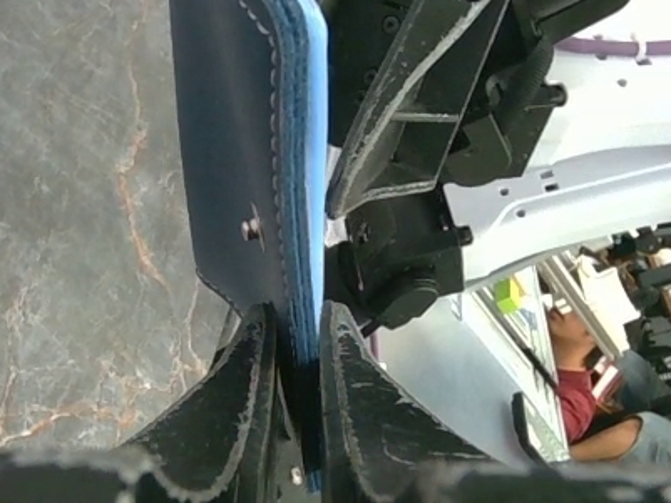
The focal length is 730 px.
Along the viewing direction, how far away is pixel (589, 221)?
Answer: Looks like 47.1 centimetres.
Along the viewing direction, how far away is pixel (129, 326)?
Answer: Looks like 40.9 centimetres.
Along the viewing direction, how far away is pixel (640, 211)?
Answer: Looks like 46.8 centimetres.
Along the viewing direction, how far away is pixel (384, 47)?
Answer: Looks like 23.2 centimetres.
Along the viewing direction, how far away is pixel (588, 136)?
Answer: Looks like 39.1 centimetres.
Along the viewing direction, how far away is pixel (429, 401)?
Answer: Looks like 69.4 centimetres.
